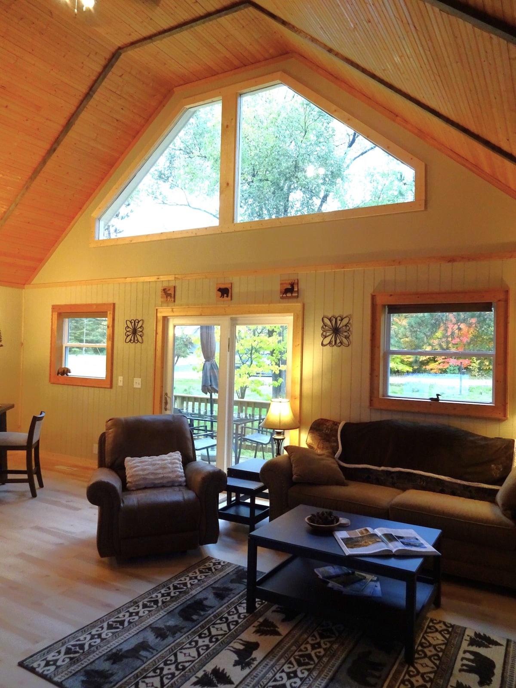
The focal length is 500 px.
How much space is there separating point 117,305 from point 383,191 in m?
3.46

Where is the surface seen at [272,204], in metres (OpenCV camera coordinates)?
(0.15, -1.47, 5.21)

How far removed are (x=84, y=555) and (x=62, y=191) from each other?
14.8ft

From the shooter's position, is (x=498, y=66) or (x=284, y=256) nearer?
(x=498, y=66)

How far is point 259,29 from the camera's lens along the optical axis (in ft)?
15.8

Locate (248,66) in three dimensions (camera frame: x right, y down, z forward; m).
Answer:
(-0.10, -3.00, 5.37)

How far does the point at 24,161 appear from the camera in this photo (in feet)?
18.7

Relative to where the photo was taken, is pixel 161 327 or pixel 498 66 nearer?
pixel 498 66

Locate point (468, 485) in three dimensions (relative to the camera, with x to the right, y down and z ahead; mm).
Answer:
(1559, 1047, 3674)

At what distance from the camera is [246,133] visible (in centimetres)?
545

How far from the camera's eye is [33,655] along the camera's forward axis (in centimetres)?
243

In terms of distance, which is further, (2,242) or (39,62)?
(2,242)

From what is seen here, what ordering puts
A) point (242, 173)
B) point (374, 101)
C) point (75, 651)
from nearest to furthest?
point (75, 651), point (374, 101), point (242, 173)

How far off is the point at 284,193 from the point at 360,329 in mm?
1666

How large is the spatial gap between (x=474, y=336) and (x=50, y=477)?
4823 mm

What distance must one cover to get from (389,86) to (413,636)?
3786 mm

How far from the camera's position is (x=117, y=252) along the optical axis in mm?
6273

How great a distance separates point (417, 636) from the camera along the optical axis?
8.70 ft

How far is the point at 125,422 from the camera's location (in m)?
4.27

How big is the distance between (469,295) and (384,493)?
5.78 ft

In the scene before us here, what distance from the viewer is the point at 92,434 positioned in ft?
20.9

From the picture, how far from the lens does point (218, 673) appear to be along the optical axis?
7.61 feet

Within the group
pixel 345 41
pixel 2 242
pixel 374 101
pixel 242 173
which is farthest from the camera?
pixel 2 242
